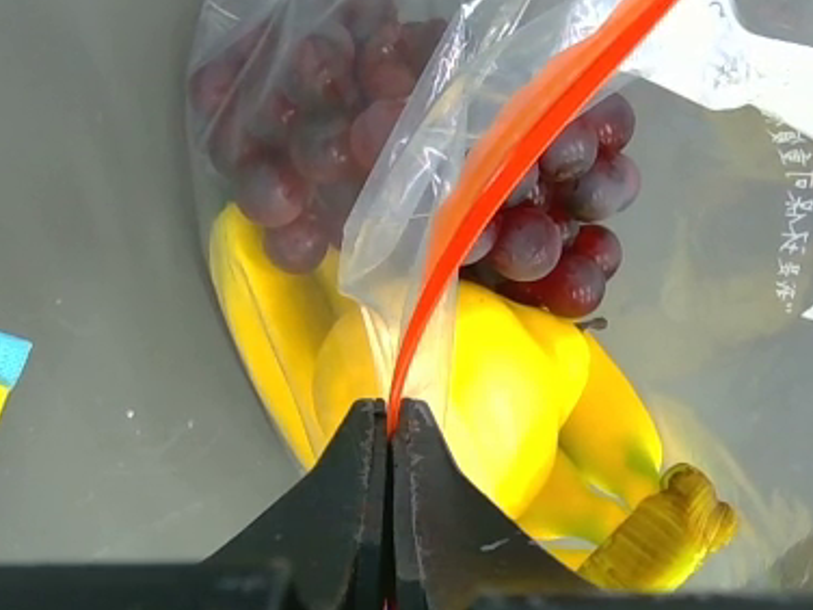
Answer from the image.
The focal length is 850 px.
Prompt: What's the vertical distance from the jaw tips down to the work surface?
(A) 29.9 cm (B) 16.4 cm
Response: B

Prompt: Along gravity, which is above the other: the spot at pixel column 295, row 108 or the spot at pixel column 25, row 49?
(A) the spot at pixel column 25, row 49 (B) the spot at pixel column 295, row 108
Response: B

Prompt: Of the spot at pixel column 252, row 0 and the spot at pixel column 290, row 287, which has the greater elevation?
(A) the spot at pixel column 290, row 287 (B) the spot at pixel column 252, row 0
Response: A

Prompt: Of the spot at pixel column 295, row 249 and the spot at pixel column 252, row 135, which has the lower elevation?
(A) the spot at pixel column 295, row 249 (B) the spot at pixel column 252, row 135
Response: B

